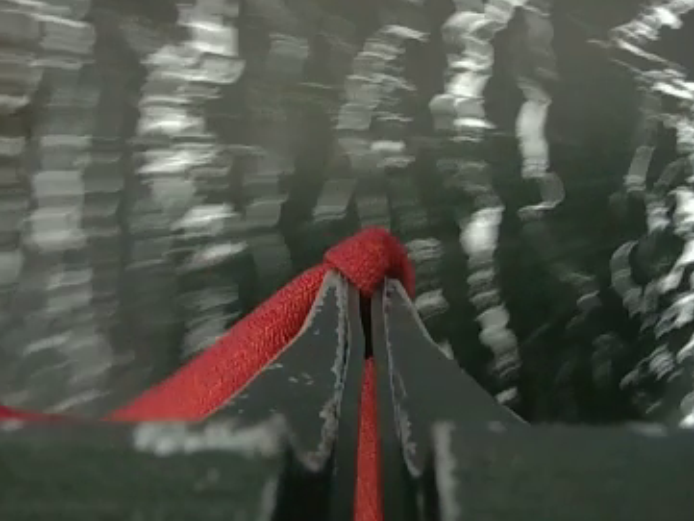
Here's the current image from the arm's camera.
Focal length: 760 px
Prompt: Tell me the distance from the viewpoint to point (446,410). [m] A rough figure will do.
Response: The estimated depth of point (446,410) from the camera is 0.08 m.

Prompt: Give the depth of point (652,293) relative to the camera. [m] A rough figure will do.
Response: The photo places point (652,293) at a depth of 0.41 m.

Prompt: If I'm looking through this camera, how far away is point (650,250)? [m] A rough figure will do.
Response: Relative to the camera, point (650,250) sits at a depth of 0.42 m.

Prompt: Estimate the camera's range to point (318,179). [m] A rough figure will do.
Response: Seen from the camera, point (318,179) lies at a depth of 0.50 m.

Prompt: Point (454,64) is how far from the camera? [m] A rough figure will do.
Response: Measured from the camera, point (454,64) is 0.48 m away.

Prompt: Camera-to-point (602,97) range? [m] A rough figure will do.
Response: Point (602,97) appears at a camera distance of 0.44 m.

